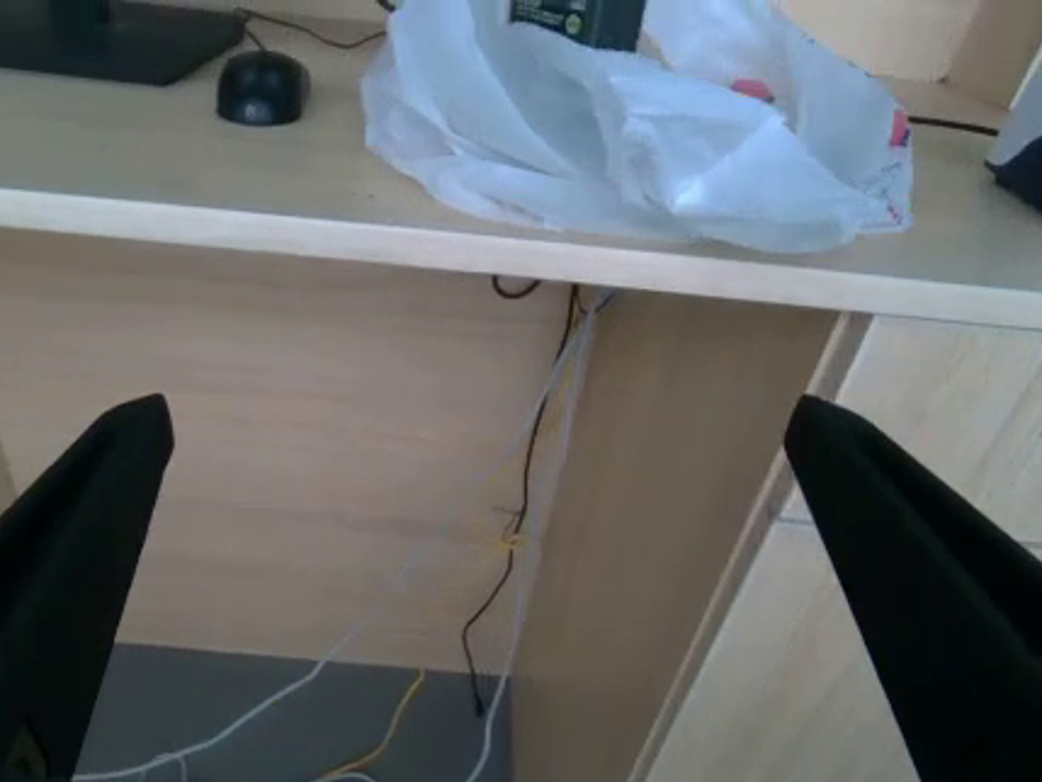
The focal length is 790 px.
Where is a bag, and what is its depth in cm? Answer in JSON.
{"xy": [647, 122], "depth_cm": 27.1}
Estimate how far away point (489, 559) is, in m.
1.066
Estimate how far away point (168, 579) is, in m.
1.144
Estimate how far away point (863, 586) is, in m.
0.108
